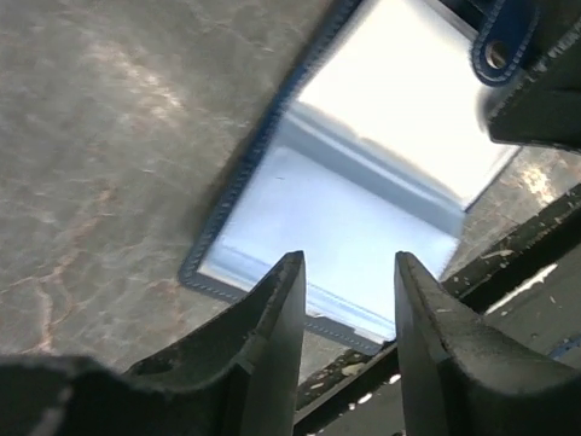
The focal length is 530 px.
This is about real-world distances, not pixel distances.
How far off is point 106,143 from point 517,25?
0.159 meters

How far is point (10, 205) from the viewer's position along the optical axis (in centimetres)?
21.9

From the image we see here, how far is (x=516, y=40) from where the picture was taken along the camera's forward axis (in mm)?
176

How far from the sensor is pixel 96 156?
21.2cm

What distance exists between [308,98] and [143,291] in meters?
0.115

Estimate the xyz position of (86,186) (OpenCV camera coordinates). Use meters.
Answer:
(-0.080, -0.013, 0.218)

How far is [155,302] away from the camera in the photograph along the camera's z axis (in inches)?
9.83

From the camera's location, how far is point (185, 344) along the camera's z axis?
88 millimetres

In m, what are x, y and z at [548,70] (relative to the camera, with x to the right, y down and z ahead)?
(0.091, -0.052, 0.173)

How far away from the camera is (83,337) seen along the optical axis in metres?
0.256

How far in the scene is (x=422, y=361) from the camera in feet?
0.271

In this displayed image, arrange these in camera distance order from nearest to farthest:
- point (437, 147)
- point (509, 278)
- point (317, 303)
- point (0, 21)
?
1. point (0, 21)
2. point (437, 147)
3. point (317, 303)
4. point (509, 278)

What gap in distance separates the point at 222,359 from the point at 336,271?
0.157m

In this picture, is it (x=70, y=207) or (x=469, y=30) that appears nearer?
(x=469, y=30)

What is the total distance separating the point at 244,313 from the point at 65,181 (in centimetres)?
14.3

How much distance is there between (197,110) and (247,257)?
64 mm

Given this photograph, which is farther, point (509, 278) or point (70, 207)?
point (509, 278)

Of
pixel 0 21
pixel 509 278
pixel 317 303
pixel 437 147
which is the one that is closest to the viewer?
pixel 0 21

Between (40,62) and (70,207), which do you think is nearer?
(40,62)

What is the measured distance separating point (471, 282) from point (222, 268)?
0.429 feet

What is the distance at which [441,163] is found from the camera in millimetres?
223

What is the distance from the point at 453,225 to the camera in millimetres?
236

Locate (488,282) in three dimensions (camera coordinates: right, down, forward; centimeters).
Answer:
(10.5, 3.4, 26.8)
